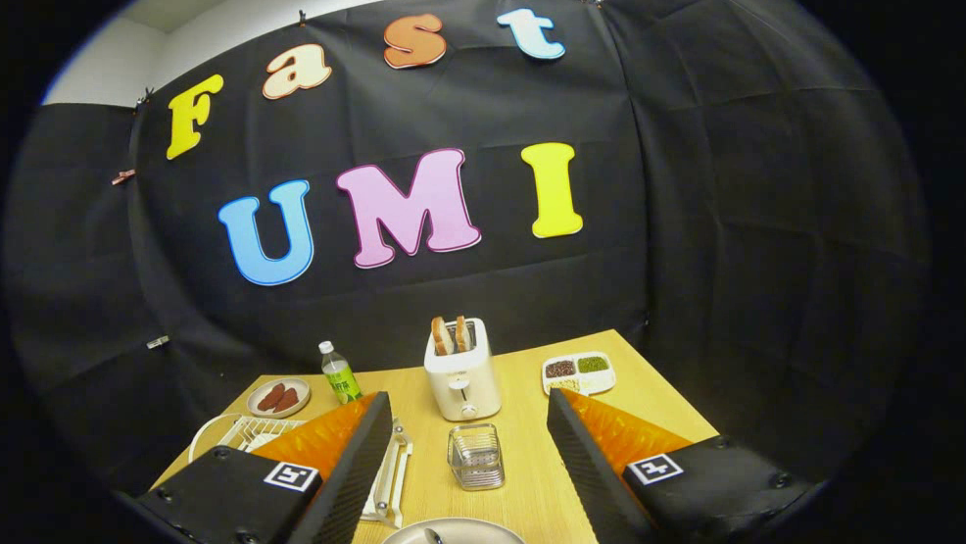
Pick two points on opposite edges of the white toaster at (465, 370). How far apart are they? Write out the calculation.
Physical span ~ 11.3 cm
Edge pixels: (429, 377), (492, 365)
Apparent span = sqrt((492 - 429)**2 + (377 - 365)**2) = 64 px
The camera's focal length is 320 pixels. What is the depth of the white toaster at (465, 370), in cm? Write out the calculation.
Depth = focal length * physical span / apparent span = 320 * 11.3 / 64 = 56.5 cm
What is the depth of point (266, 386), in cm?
71.8
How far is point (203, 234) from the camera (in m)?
0.753
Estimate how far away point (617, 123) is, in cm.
85.2
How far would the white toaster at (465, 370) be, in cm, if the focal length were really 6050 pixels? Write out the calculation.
Depth = focal length * physical span / apparent span = 6050 * 11.3 / 64 = 1068.2 cm
